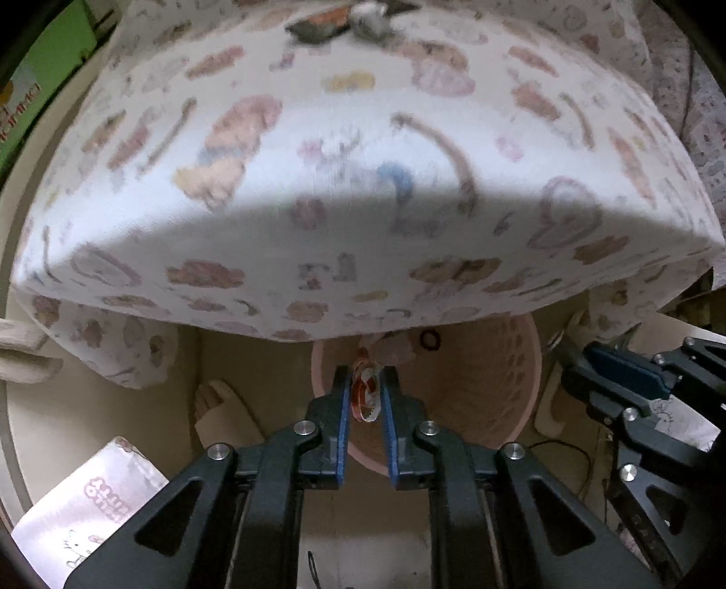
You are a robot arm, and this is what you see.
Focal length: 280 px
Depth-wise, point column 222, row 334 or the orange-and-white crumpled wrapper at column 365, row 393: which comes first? the orange-and-white crumpled wrapper at column 365, row 393
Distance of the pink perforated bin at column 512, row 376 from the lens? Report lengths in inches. 11.5 in
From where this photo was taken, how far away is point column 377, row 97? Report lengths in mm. 72 mm
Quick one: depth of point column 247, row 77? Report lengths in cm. 7.8 cm
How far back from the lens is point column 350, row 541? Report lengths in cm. 39.8 cm
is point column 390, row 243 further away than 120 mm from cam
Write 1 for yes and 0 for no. 0
